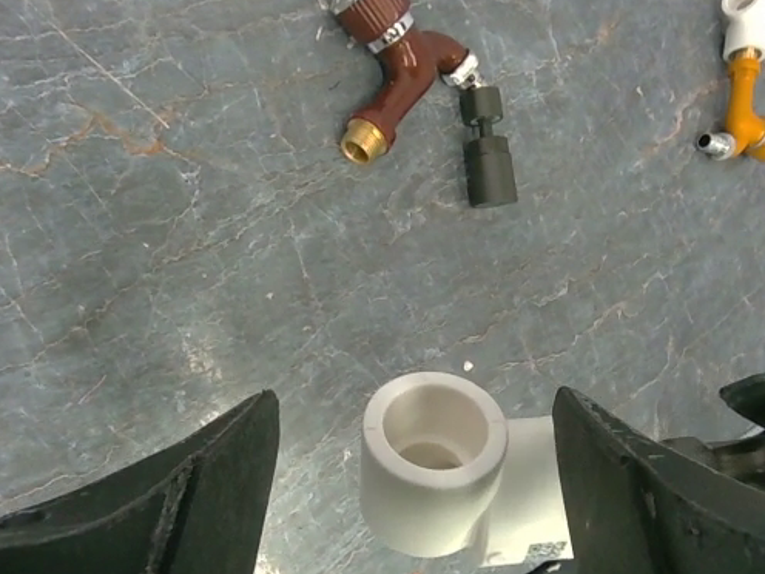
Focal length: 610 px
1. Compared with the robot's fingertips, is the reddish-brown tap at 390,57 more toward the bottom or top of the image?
top
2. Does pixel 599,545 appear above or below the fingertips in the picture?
below
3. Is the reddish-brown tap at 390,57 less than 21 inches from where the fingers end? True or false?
true
